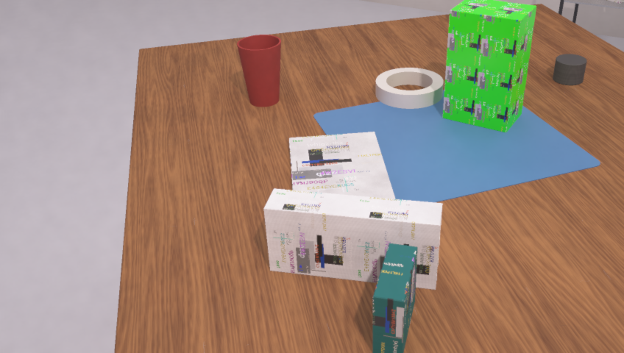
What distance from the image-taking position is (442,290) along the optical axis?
671 millimetres

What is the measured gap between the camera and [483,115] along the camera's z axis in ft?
3.126

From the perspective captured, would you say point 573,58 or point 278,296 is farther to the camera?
point 573,58

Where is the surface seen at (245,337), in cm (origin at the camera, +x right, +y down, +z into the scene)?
(-6.5, 15.6, 62.8)

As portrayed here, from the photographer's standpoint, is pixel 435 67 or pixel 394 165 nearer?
pixel 394 165

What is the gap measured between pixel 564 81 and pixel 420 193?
0.419m

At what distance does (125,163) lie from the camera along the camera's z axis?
218.4cm

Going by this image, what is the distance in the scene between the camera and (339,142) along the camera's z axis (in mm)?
926

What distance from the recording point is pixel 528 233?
0.745m

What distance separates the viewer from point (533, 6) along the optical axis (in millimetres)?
900

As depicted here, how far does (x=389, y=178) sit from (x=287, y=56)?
480mm

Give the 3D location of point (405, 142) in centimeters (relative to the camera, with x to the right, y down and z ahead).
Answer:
(13.5, -5.0, 93.7)

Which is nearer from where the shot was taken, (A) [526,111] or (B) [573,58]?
(A) [526,111]

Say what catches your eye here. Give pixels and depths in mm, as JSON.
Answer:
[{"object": "box", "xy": [394, 299], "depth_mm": 560}, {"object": "book", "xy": [340, 165], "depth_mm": 871}, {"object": "cup", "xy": [261, 68], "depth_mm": 1017}]

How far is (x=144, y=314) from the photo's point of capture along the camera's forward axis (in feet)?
2.169

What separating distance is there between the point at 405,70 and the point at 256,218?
0.443 meters

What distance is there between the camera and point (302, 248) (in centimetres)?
68.2

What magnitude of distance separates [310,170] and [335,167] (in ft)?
0.116
